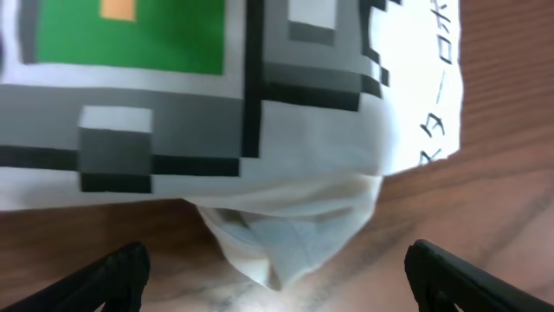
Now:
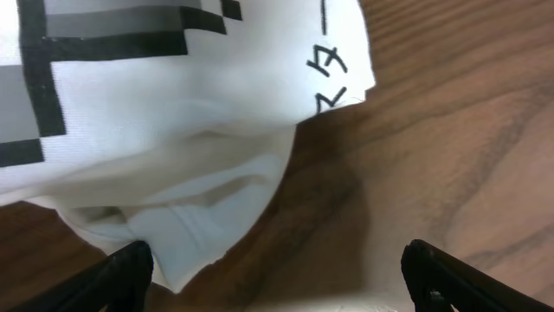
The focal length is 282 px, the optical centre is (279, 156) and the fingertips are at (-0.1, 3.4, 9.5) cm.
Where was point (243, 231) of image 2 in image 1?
[338, 247]
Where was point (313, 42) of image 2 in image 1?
[429, 111]
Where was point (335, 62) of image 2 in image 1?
[438, 127]
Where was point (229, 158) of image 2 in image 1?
[347, 190]
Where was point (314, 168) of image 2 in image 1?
[390, 203]
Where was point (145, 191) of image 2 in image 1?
[277, 206]
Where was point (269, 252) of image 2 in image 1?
[343, 266]
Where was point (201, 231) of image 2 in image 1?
[309, 242]
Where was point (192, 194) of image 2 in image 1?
[310, 214]
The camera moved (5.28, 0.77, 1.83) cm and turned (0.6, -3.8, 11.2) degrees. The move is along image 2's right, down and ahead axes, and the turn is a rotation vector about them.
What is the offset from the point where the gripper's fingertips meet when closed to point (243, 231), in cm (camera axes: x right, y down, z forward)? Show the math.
Match in image 1: (338, 247)
Lens distortion: small
Corrected for the turn = (338, 247) rotated by (-0.6, 3.8, -11.2) degrees = (375, 237)
Parallax in x = 375 - 243 = 132 px
Pixels from centre = 375 - 279 = 96 px
Depth = (focal length * move right - pixels from centre * move ahead) / parallax = (282 * 5.28 - 96 * 1.83) / 132 = (1488.96 - 175.68) / 132 = 1313.28 / 132 = 9.9 cm
Right of the camera = (x - centre x) * depth / focal length = (243 - 279) * 9.9 / 282 = -1.3 cm
Down from the camera = (y - centre y) * depth / focal length = (231 - 156) * 9.9 / 282 = 2.6 cm
From the fingertips = (right, down, depth) - fingertips = (-1.3, 2.6, 9.9) - (-0.1, 3.4, 9.5) = (-1.2, -0.8, 0.4) cm
Would the fingertips close on that exact spot? maybe
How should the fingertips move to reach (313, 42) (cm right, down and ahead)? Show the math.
Match in image 1: (429, 111)
Lens distortion: small
Corrected for the turn = (429, 111) rotated by (-0.6, 3.8, -11.2) degrees = (441, 81)
Parallax in x = 441 - 313 = 128 px
Pixels from centre = 441 - 279 = 162 px
Depth = (focal length * move right - pixels from centre * move ahead) / parallax = (282 * 5.28 - 162 * 1.83) / 128 = (1488.96 - 296.46) / 128 = 1192.5 / 128 = 9.3 cm
Right of the camera = (x - centre x) * depth / focal length = (313 - 279) * 9.3 / 282 = 1.1 cm
Down from the camera = (y - centre y) * depth / focal length = (42 - 156) * 9.3 / 282 = -3.8 cm
From the fingertips = (right, down, depth) - fingertips = (1.1, -3.8, 9.3) - (-0.1, 3.4, 9.5) = (1.2, -7.2, -0.2) cm
Would the fingertips close on that exact spot? no
